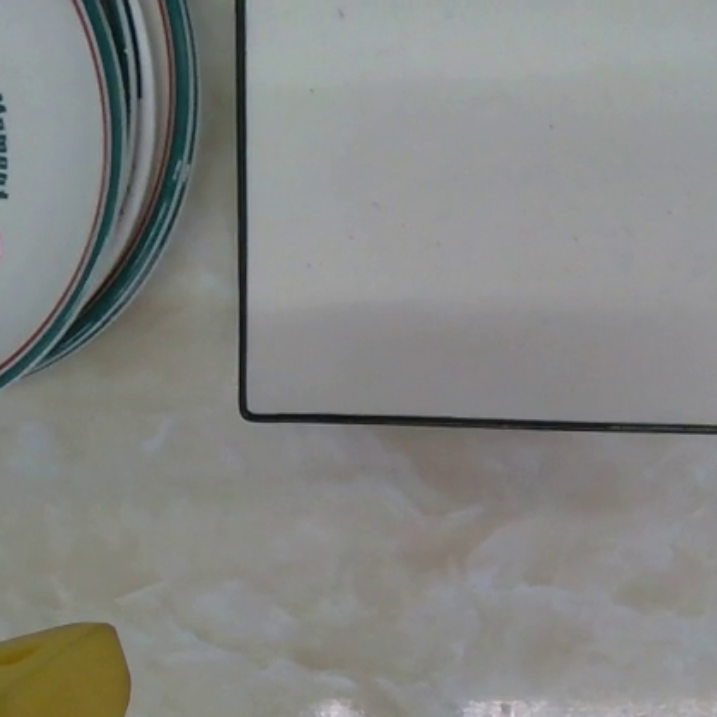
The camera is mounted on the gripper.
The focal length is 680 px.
> what in-plane offset gets the end effector aligned with the round plate seen at [19, 153] in the wrist cam view
Use cm.
13.3cm to the left, 5.5cm up
> I need to center on the white square plate seen at [529, 213]. Shift left or right?
right
> Along the gripper's forward direction, how far do the fingertips have left to the white square plate seen at [529, 213]? Use cm.
about 17.1cm
